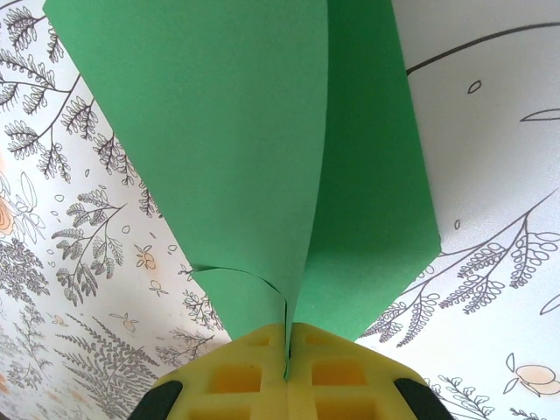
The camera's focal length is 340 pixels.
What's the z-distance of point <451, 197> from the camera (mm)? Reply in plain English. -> Roughly 85 mm.
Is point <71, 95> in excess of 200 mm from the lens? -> No.
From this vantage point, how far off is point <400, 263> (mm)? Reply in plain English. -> Point <400, 263> sits about 99 mm away.
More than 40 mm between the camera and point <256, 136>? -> Yes.
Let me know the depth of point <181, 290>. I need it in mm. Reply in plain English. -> It's roughly 152 mm from the lens.
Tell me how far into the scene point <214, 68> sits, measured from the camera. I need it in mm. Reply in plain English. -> 90 mm.
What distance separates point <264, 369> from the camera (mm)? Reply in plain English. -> Roughly 67 mm from the viewpoint.
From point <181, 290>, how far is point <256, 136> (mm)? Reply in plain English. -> Best guess: 88 mm.
